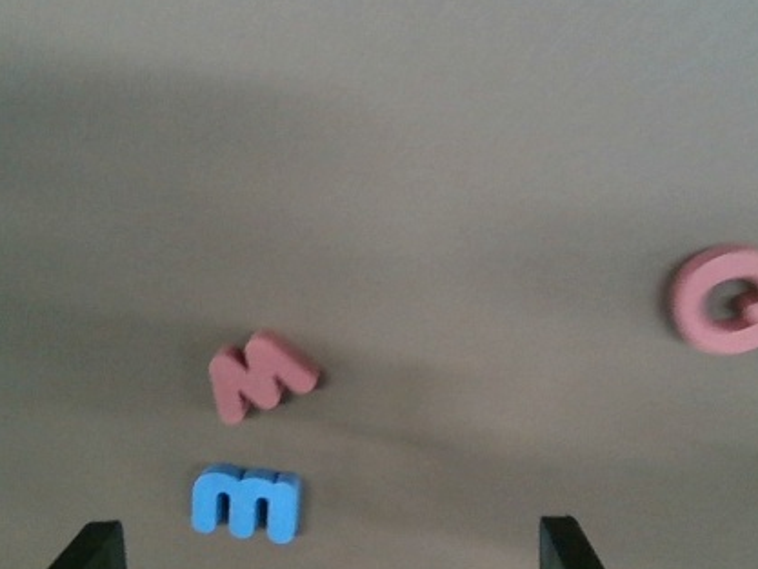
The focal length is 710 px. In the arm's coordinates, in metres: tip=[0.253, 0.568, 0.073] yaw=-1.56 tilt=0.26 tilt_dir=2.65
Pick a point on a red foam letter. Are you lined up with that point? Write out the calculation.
Red foam letter: pixel (262, 375)
Where the gripper would land: (373, 375)
Gap right in the picture ≈ -0.035 m
Gap up in the picture ≈ 0.003 m
Picture right, in the arm's axes = (cos(yaw), sin(yaw)) = (cos(-1.56), sin(-1.56)) = (0.011, -1.000)
Picture up, in the arm's axes = (-sin(yaw), cos(yaw)) = (1.000, 0.011)
Move = gap right × picture right + gap up × picture up = -0.035 × (0.011, -1.000) + 0.003 × (1.000, 0.011) = (0.003, 0.035) m
Goal = tip + move = (0.253, 0.568) + (0.003, 0.035) = (0.256, 0.603) m
Length of the move = √(0.003² + 0.035²) = 0.035 m
Lined up (within 0.02 m)? 0.035 ≥ 0.02, so no
